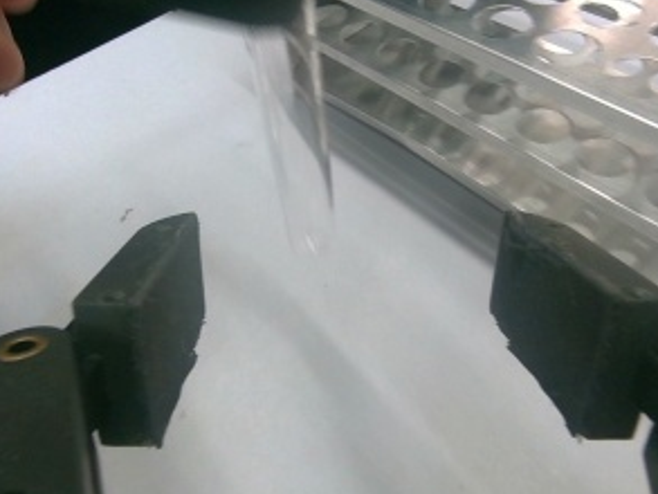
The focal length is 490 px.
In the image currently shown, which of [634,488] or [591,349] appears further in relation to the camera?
[634,488]

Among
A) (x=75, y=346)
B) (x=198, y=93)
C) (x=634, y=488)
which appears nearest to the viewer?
(x=75, y=346)

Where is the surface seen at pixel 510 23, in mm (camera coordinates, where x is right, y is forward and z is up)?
(59, 161, 73)

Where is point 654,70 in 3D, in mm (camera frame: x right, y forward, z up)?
(92, 140, 50)

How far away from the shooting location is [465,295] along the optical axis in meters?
0.187

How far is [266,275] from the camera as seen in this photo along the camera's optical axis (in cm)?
20.1

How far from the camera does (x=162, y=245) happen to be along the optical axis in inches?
3.40

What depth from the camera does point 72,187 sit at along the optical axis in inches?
9.58

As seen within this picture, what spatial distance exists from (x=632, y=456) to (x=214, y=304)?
0.151 meters

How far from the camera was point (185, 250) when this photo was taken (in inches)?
3.57

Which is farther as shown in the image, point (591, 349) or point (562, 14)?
point (562, 14)

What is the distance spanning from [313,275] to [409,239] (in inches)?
1.69

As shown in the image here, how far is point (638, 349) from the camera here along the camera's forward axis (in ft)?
0.243

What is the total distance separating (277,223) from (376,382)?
0.275 ft

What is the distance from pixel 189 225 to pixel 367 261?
0.373 feet

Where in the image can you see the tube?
[293, 151]

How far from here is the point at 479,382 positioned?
16.7cm

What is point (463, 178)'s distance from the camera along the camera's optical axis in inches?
8.13
